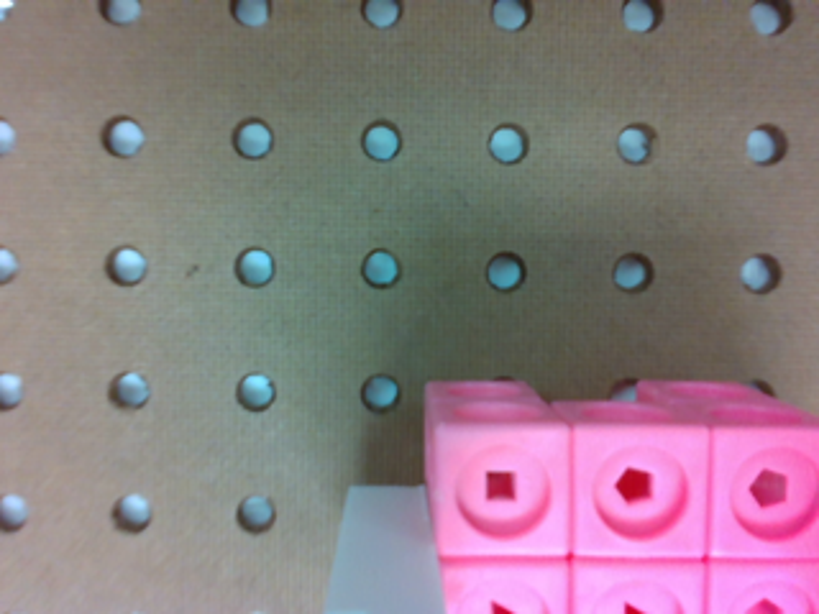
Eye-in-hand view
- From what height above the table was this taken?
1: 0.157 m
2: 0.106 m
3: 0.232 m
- 1
